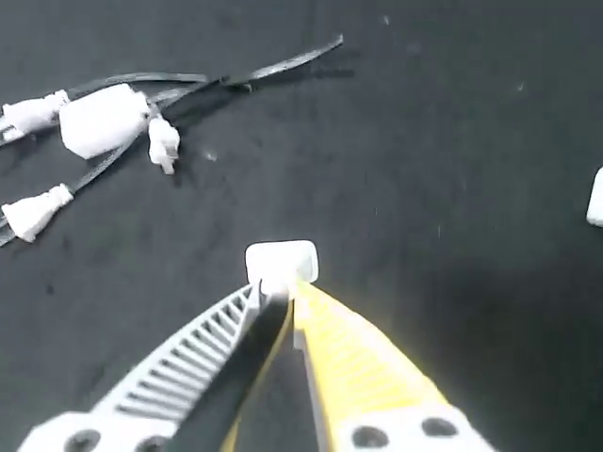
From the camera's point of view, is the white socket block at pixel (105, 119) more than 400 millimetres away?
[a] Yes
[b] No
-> b
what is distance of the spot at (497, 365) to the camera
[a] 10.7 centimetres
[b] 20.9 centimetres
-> b
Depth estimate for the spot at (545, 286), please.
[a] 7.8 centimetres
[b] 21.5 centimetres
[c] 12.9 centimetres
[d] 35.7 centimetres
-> b
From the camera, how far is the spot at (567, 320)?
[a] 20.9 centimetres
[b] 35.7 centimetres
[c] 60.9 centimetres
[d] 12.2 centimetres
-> a
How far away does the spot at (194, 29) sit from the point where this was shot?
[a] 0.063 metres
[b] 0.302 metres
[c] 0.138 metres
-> b
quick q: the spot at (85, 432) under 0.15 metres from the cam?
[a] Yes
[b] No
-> a
